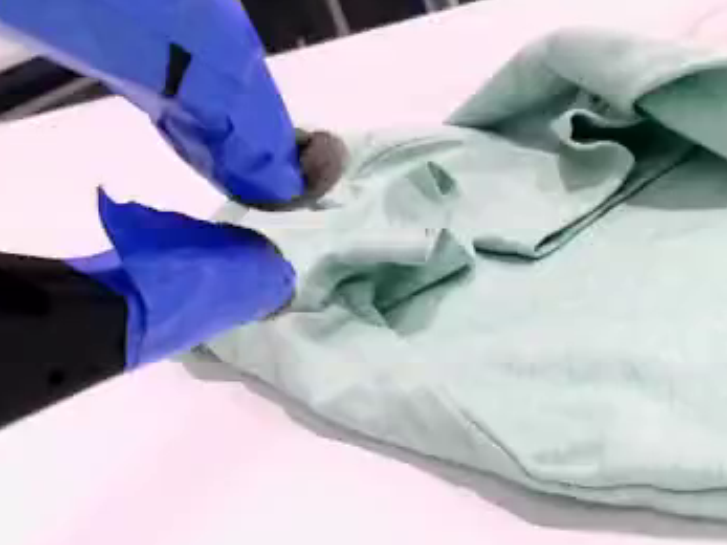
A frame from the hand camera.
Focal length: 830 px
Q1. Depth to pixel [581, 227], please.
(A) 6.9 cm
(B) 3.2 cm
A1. A

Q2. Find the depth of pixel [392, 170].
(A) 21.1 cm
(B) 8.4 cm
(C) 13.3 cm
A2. B

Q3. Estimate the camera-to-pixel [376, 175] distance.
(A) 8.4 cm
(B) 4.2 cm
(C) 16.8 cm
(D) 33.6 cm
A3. A

